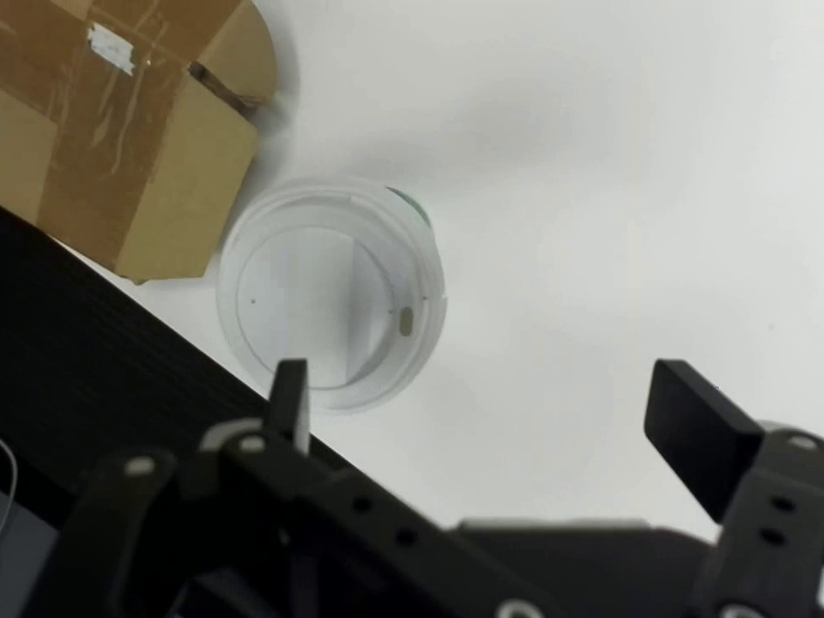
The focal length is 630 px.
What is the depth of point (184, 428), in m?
1.382
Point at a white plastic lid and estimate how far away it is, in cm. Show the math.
Pixel: (331, 273)
Endpoints: (332, 179), (332, 409)
Size in pixels = 409 - 179 = 230 px
Physical size: about 8.8 cm
Depth = focal length * physical size / size in pixels = 630 * 8.8 / 230 = 24.1 cm
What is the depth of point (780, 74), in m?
0.281
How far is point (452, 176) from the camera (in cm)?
32.1
